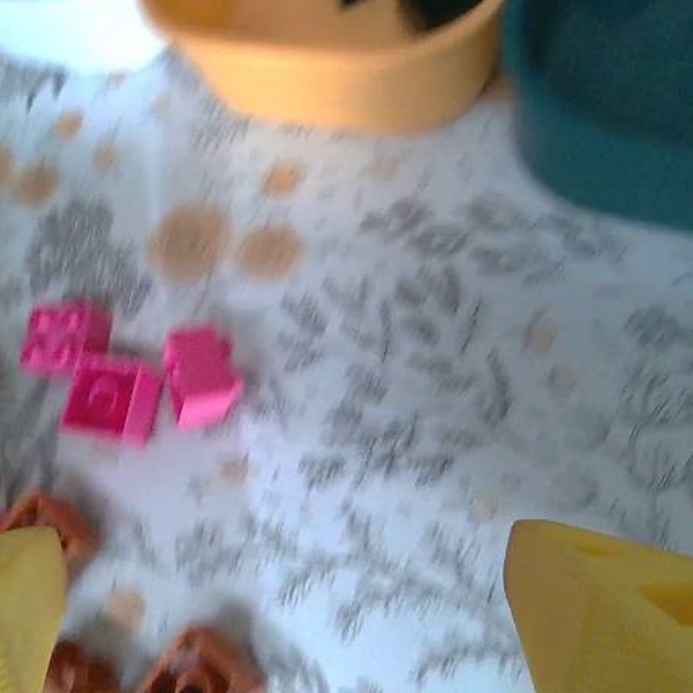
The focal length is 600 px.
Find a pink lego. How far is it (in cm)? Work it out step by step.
Location: (69, 331)
Edges: (28, 330), (106, 348)
Apparent size = √((106 − 28)² + (348 − 330)²) = 80 px
True size ≈ 3.6 cm
Depth = focal length × true size ÷ apparent size = 600 × 3.6 ÷ 80 = 27.0 cm
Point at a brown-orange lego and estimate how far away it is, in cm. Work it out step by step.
Location: (35, 509)
Edges: (13, 506), (92, 556)
Apparent size = √((92 − 13)² + (556 − 506)²) = 93 px
True size ≈ 3.8 cm
Depth = focal length × true size ÷ apparent size = 600 × 3.8 ÷ 93 = 24.5 cm
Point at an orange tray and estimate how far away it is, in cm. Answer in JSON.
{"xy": [249, 57], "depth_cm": 23.2}
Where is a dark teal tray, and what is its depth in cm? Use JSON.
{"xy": [637, 75], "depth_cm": 24.7}
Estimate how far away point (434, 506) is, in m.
0.217
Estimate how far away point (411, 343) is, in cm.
24.0
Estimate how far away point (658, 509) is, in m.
0.198
